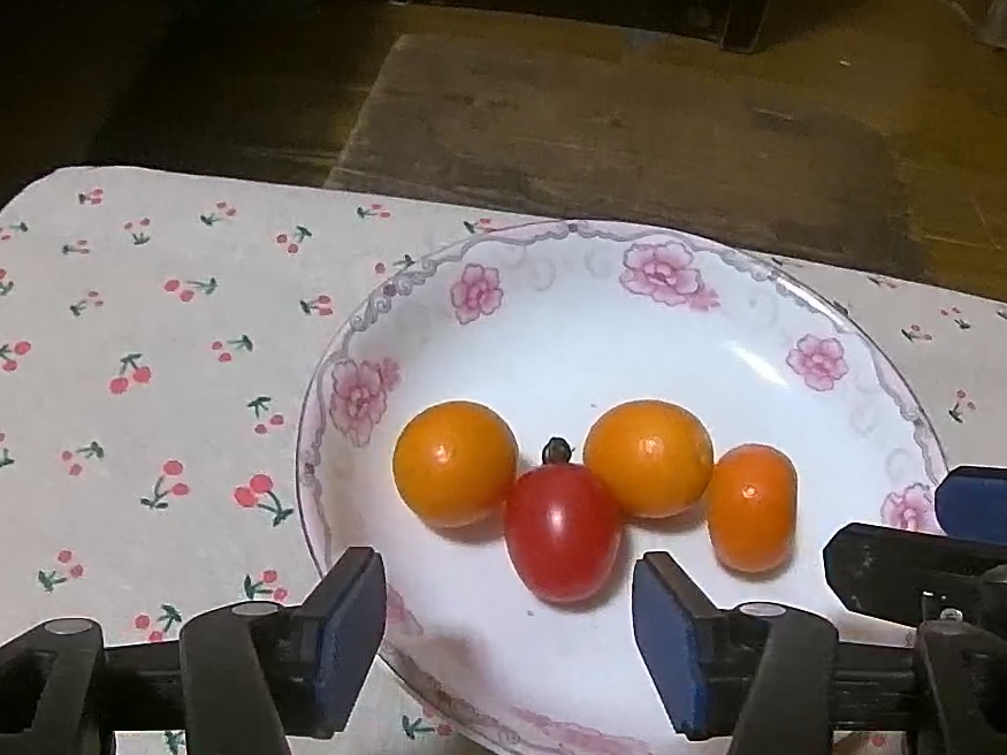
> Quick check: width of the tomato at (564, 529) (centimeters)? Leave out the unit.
3.4
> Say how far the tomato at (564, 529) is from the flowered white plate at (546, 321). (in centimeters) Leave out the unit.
9.0
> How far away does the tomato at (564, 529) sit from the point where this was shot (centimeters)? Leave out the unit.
21.1
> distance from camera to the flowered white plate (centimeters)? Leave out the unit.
28.2
